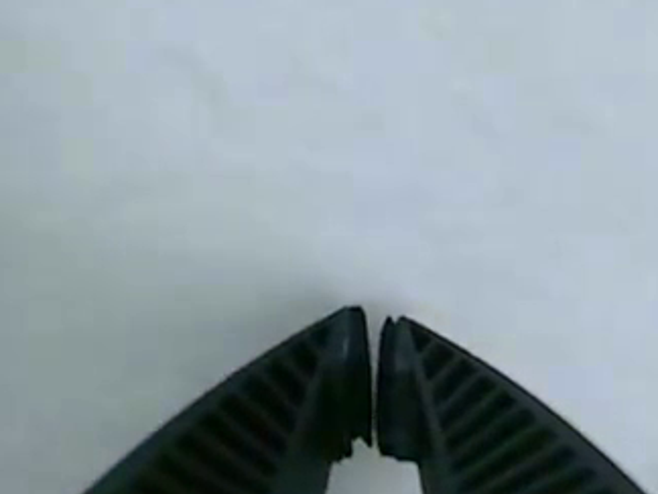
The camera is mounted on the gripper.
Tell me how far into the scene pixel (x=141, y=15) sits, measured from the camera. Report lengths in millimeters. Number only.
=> 123
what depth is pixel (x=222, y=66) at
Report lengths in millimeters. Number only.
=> 124
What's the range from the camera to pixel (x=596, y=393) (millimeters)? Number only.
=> 138
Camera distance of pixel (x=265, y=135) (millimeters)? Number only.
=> 127
